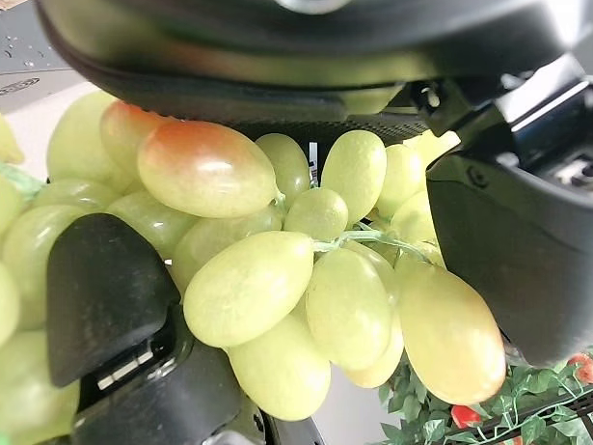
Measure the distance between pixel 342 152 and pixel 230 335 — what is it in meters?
0.07

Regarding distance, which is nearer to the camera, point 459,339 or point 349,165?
point 459,339

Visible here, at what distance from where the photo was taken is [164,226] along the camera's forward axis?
0.246 ft

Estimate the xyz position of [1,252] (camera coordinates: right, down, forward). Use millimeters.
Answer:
(-65, 7, 66)

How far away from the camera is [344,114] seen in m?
0.06

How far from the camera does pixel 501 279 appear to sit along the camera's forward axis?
0.06 meters

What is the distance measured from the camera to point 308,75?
51 millimetres

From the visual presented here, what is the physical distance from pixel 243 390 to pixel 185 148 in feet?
0.20

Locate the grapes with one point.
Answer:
[276,279]

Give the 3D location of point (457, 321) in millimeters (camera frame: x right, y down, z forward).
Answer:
(39, 24, 69)

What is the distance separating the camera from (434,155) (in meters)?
0.11

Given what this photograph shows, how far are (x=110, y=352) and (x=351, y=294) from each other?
5.3 cm

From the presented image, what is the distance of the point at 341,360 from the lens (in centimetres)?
7.4

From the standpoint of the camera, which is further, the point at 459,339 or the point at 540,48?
the point at 459,339

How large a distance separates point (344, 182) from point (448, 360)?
0.192 feet

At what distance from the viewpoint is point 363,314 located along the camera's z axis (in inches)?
2.78

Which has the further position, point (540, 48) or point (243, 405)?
point (243, 405)

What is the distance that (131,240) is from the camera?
70 mm
